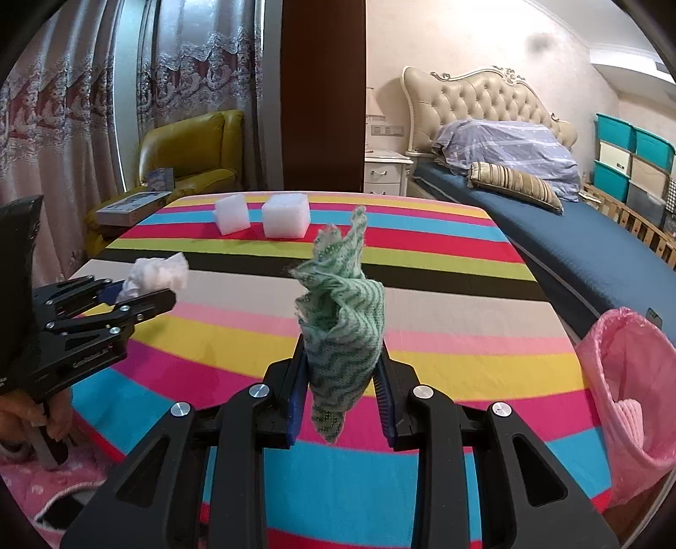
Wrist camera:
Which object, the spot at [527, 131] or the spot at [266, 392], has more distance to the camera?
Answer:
the spot at [527, 131]
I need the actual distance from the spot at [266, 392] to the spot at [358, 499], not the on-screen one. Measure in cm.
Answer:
approx. 10.6 centimeters
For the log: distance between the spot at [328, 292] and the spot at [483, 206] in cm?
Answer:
approx. 124.8 centimeters
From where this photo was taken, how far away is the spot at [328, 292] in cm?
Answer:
approx. 9.2 centimeters
